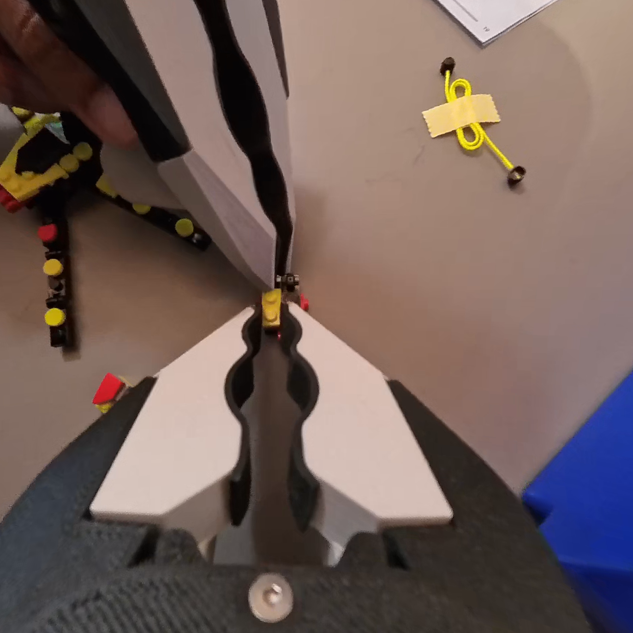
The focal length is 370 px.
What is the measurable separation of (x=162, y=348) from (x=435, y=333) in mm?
121

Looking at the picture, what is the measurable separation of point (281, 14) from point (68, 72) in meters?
0.153

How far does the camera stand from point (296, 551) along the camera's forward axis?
14.1 cm

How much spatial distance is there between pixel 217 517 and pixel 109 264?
0.143 metres

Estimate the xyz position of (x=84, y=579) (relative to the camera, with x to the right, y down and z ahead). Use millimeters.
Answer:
(-35, 39, 49)

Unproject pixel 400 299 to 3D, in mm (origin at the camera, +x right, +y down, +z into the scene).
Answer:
(35, -6, 172)

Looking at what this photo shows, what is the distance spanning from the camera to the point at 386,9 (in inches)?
8.48

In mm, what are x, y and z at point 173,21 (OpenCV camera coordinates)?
(-38, -75, 97)

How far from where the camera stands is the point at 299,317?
0.122 m

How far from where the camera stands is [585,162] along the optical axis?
7.72 inches

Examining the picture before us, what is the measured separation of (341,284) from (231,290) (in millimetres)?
50

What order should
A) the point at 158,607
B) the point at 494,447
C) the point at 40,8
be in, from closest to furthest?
the point at 158,607 → the point at 40,8 → the point at 494,447

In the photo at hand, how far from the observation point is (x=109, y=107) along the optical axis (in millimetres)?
107

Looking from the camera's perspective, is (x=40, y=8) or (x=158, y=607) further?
(x=40, y=8)

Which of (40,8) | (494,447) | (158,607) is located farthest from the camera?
(494,447)

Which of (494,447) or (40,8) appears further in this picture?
(494,447)

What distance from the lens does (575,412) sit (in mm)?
164

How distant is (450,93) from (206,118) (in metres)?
0.143

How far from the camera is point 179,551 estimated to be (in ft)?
0.174

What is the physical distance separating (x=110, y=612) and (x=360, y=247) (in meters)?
0.159

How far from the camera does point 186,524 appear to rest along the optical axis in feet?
0.198

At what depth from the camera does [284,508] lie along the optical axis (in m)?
0.145
